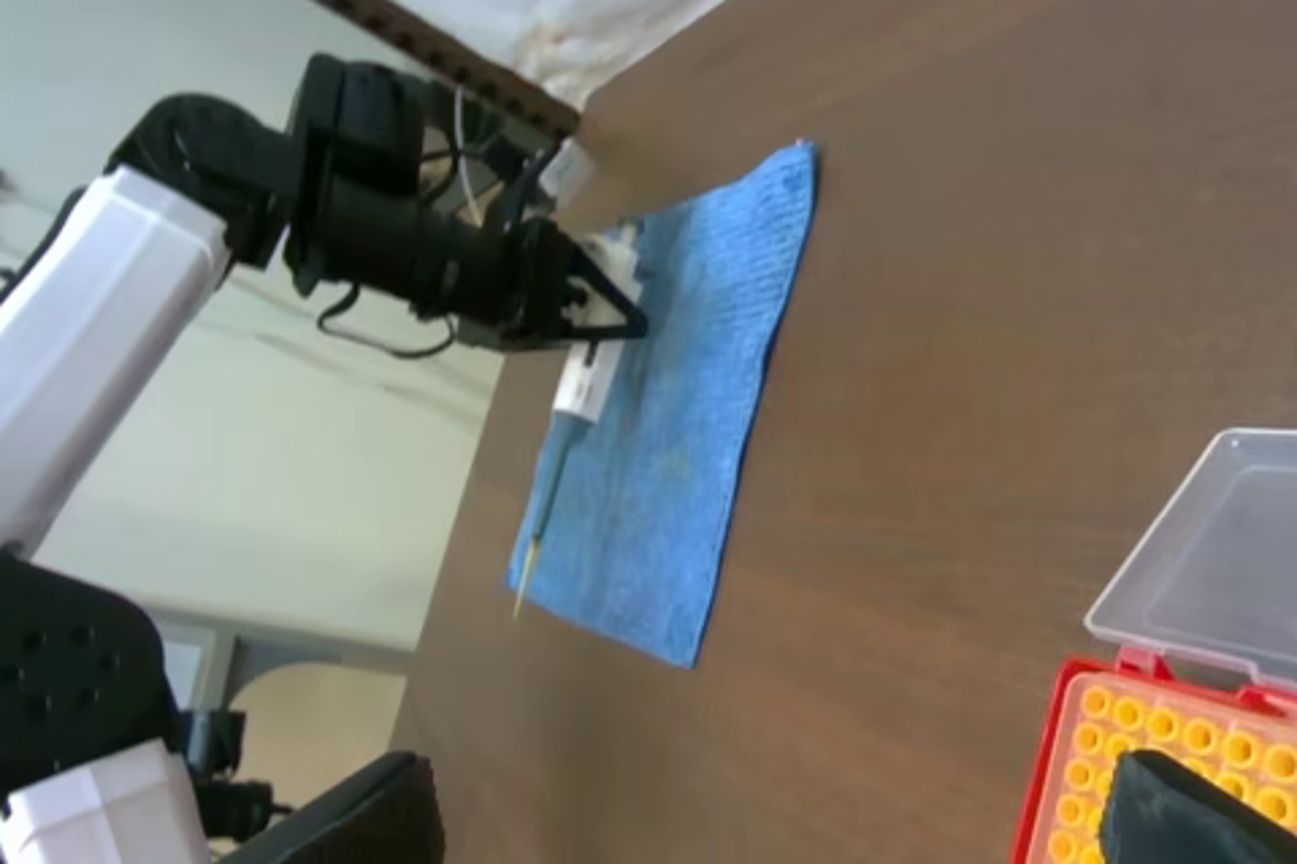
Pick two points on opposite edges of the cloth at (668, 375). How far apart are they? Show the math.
Real size ~ 30.8 cm
Edge pixels: (596, 633), (722, 187)
Size in pixels = sqrt((722 - 596)**2 + (633 - 187)**2) = 463 px
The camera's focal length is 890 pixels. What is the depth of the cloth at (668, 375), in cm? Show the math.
Depth = focal length * real size / size in pixels = 890 * 30.8 / 463 = 59.2 cm
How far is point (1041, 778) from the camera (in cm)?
22.7
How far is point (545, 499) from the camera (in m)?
0.70
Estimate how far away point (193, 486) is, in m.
1.42
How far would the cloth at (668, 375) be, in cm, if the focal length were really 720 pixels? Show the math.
Depth = focal length * real size / size in pixels = 720 * 30.8 / 463 = 47.9 cm
